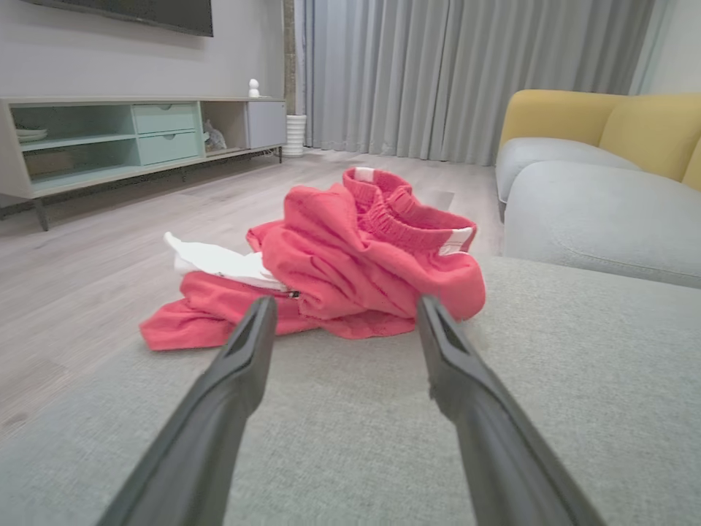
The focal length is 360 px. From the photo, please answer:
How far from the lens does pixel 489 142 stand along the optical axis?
344.3 centimetres

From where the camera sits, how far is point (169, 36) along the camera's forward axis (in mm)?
2189

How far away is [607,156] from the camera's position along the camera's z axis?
5.826 feet

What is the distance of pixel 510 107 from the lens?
267.5 cm

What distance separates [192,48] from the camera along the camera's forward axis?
2366 millimetres

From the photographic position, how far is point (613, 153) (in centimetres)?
207.2

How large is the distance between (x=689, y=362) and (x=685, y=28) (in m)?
3.053

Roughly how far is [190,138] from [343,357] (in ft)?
7.044

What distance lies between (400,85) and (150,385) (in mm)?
3786

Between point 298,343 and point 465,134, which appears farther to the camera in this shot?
point 465,134

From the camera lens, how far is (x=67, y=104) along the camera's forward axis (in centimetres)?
142.9

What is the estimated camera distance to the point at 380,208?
0.871 feet

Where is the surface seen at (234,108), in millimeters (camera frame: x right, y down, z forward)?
(-804, -1068, 2487)

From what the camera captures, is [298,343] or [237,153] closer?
[298,343]

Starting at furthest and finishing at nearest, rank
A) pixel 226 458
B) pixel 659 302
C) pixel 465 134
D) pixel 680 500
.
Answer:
pixel 465 134 → pixel 659 302 → pixel 680 500 → pixel 226 458

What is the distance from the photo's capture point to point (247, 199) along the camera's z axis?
6.540 feet

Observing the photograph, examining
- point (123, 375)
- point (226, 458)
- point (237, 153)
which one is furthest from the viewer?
point (237, 153)

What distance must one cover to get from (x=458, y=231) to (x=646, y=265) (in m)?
0.482

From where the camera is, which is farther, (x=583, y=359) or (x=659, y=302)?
(x=659, y=302)

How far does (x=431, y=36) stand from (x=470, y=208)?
7.030 ft

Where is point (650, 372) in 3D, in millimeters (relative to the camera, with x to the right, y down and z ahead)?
(216, 79, 250)

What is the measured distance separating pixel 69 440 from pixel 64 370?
2.382 ft

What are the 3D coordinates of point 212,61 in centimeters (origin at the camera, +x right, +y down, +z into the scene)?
(-97.8, -143.2, 255.3)
